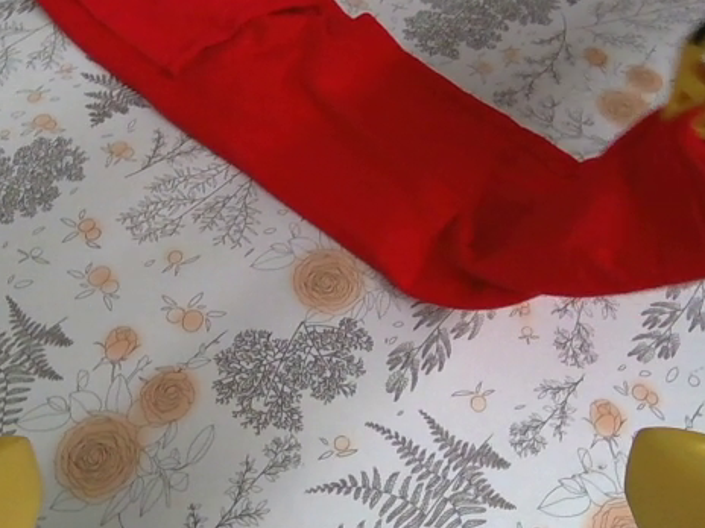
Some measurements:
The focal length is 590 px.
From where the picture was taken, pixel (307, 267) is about 13.4 inches away.
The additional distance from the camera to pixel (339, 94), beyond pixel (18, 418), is 4.6 inches.
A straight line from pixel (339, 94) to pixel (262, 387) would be 8.1 inches long.
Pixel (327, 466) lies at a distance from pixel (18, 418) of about 6.0 inches.
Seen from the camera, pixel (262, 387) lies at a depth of 11.9 inches.
